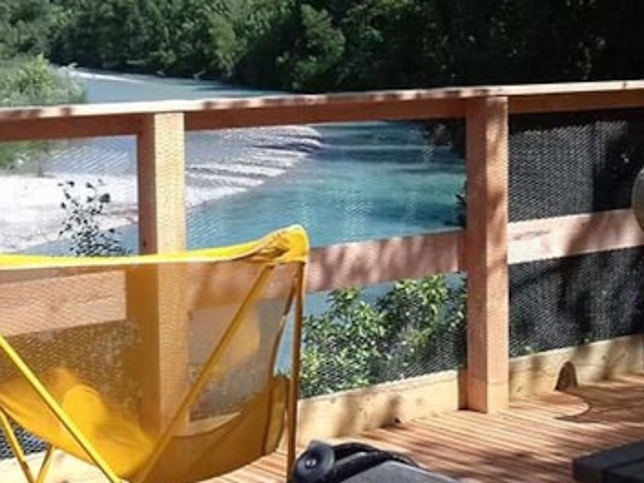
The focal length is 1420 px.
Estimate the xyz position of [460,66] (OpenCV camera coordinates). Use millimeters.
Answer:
(1233, -1558, 12549)

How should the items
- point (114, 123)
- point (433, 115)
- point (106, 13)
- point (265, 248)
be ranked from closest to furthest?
point (265, 248) → point (114, 123) → point (433, 115) → point (106, 13)

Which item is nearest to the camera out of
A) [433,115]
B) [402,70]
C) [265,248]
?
[265,248]

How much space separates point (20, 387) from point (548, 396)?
2.48 m

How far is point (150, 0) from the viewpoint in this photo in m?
39.9

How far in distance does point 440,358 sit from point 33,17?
35.3 metres

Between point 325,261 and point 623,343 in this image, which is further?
point 623,343

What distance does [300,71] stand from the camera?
2997 cm

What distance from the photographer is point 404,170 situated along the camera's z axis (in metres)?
4.66

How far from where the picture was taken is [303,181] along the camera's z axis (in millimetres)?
4470

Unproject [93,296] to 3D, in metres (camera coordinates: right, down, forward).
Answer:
(-0.44, 0.10, 2.74)

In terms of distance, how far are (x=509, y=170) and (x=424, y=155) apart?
0.42 m

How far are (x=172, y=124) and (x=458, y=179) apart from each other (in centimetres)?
131

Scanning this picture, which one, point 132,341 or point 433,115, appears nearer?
point 132,341

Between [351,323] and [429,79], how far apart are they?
1012cm

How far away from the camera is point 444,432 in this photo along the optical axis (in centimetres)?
435

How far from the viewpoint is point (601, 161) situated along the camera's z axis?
4.84 m

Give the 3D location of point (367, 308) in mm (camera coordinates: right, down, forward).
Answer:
(140, 206, 4373)

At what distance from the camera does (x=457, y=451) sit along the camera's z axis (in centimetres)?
415

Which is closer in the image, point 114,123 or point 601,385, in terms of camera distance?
point 114,123

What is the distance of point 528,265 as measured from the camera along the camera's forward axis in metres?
4.70

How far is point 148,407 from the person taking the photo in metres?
2.73

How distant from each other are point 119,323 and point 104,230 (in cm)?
113
